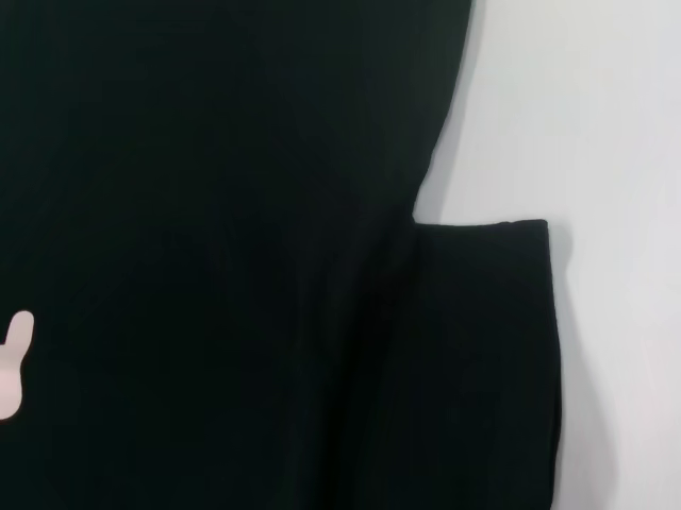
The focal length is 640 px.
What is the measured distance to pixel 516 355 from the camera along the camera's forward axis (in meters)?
0.214

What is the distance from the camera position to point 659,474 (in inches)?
7.45

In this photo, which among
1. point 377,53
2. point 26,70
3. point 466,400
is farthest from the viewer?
point 26,70

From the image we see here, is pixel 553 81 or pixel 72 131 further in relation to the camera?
pixel 72 131

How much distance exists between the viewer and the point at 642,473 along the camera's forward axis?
0.191 meters

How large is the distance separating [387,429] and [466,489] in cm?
3.1

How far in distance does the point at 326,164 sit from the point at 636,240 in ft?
0.399

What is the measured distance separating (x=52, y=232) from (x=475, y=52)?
20.4 cm

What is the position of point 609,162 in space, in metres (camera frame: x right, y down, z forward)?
(0.094, -0.034, 0.233)

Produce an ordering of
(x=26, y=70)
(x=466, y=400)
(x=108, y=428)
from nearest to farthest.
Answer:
(x=466, y=400) → (x=108, y=428) → (x=26, y=70)

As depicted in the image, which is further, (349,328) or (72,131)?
(72,131)

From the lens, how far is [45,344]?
0.273m

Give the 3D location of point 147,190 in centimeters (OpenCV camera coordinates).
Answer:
(-9.0, -3.0, 29.2)

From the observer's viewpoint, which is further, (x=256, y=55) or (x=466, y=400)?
(x=256, y=55)

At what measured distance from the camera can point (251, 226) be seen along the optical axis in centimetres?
26.7

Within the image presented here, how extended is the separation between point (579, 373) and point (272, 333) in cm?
10.8

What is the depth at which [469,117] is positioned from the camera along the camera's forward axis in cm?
25.9

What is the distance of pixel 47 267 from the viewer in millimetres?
290

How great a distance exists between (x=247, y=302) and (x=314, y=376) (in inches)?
1.69

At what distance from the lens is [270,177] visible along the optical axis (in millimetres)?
274

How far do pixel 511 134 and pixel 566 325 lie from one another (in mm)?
79

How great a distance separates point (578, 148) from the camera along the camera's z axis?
9.41 inches

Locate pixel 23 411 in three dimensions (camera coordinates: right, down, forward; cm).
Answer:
(-13.0, 6.3, 26.3)
